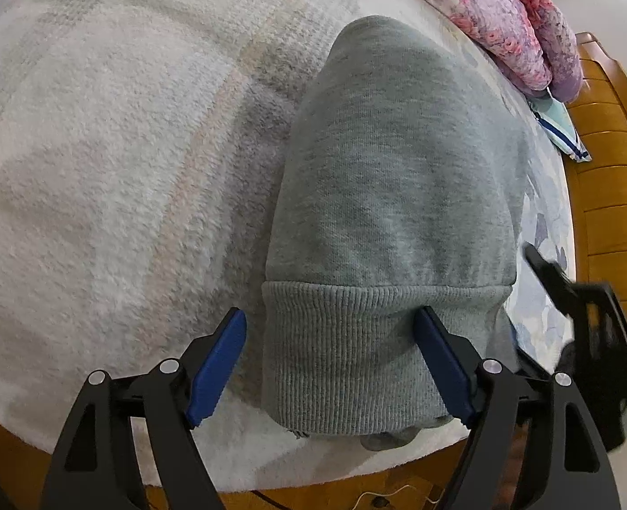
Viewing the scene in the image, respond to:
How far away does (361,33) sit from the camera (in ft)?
0.389

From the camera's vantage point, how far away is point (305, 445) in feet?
0.495

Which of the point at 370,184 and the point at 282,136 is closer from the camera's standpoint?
the point at 370,184

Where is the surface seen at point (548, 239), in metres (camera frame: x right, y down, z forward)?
(0.541, -0.027, 0.459)

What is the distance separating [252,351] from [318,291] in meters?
0.066

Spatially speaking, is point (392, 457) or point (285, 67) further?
point (392, 457)

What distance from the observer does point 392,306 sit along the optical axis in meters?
0.101

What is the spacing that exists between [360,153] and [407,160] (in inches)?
0.83

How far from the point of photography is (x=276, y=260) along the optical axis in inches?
4.43

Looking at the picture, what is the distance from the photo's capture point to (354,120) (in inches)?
4.34

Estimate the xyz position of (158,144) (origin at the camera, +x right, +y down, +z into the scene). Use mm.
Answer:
(-80, -55, 115)

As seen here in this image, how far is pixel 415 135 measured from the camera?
108 mm

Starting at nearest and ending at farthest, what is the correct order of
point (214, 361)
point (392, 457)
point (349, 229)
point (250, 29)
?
point (214, 361)
point (349, 229)
point (250, 29)
point (392, 457)

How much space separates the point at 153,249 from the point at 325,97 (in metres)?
0.111

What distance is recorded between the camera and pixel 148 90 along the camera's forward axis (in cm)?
11.0

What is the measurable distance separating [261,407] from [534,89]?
1.006m

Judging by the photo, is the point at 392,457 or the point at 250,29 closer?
the point at 250,29

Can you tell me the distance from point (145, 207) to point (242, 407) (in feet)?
0.377

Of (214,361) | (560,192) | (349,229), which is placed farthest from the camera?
(560,192)

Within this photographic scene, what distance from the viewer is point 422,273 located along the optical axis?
0.107 metres

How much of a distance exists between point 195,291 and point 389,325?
9.0 centimetres

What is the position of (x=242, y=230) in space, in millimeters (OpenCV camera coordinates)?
(-37, -13, 139)

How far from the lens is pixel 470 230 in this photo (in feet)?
0.366
